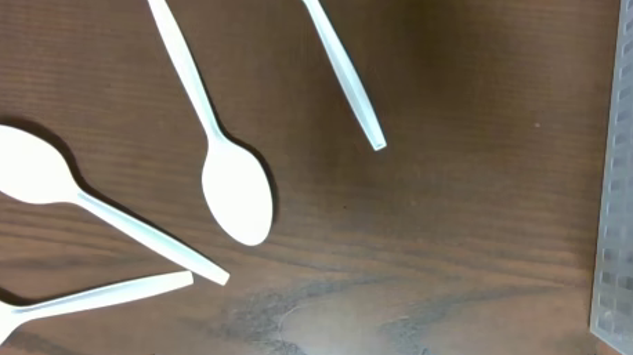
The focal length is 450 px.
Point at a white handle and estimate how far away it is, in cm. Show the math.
Location: (149, 238)
Opposite edges: (78, 195), (226, 280)
Size in the image = sqrt((226 - 78)^2 + (280 - 195)^2) = 171 px
Actual size: about 10.2 cm
Depth = focal length * actual size / size in the image = 450 * 10.2 / 171 = 26.8 cm
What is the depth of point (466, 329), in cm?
27.9
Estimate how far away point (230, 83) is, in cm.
27.4
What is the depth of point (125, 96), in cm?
27.3
